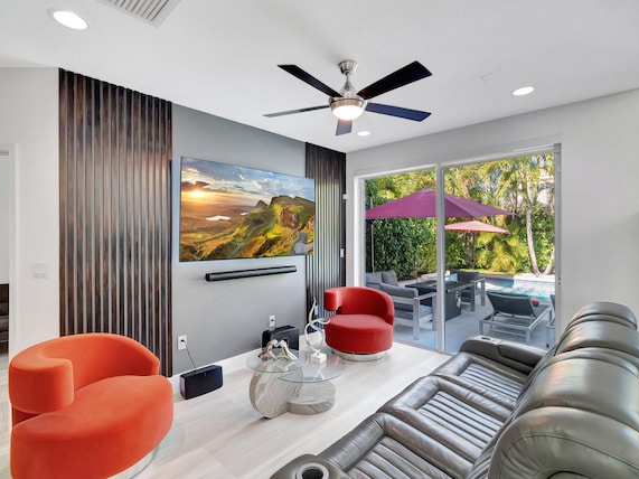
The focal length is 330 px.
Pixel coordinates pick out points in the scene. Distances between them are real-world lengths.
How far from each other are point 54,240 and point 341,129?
93.8 inches

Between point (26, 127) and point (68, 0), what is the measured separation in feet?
4.02

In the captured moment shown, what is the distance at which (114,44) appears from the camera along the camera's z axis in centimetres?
215

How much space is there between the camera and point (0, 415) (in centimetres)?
269

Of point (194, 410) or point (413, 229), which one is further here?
point (413, 229)

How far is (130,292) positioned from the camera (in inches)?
116

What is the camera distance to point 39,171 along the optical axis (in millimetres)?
2516

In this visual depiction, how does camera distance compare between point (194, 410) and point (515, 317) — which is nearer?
point (194, 410)

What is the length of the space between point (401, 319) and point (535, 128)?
2.72m

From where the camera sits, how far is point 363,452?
1.54m

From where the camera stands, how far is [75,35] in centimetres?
206

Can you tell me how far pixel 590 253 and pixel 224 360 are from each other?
372cm

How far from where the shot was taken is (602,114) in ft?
9.55

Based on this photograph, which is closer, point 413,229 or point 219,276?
point 219,276

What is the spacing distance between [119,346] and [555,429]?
8.49 ft

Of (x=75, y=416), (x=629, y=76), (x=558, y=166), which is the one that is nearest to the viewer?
(x=75, y=416)

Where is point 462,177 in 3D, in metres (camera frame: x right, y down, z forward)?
(1.70, -0.73, 3.91)

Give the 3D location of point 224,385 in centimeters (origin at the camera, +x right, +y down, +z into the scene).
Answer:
(-92, 141, 320)

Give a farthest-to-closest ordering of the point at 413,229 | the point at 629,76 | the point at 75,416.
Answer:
the point at 413,229 → the point at 629,76 → the point at 75,416

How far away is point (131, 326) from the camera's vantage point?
2.96 metres

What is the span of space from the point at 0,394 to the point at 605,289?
550 centimetres

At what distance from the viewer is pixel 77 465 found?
168cm

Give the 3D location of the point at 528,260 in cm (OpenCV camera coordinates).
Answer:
(219, 22, 345)
